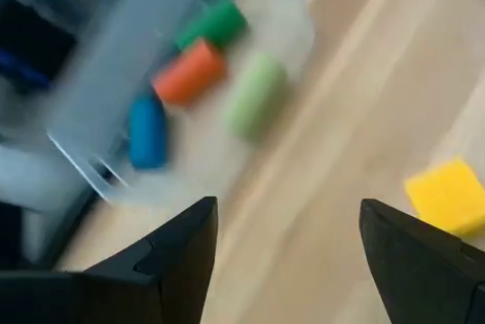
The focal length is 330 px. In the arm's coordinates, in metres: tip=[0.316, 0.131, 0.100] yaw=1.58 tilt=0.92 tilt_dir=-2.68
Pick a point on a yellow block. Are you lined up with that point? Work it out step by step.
Yellow block: pixel (451, 196)
Spot straight below the gripper: (360, 258)
Offset right in the picture ≈ 0.052 m
Offset up in the picture ≈ 0.019 m
Picture right, in the arm's axes = (cos(yaw), sin(yaw)) = (cos(1.58), sin(1.58)) = (-0.009, 1.000)
Picture up, in the arm's axes = (-sin(yaw), cos(yaw)) = (-1.000, -0.009)
Move = offset right · picture right + offset up · picture up = 0.052 · (-0.009, 1.000) + 0.019 · (-1.000, -0.009) = (-0.019, 0.052) m
New position = tip + move = (0.316, 0.131) + (-0.019, 0.052) = (0.297, 0.183) m
Length of the move = √((-0.019)² + 0.052²) = 0.055 m
Lined up (within 0.02 m)? 0.055 ≥ 0.02, so no
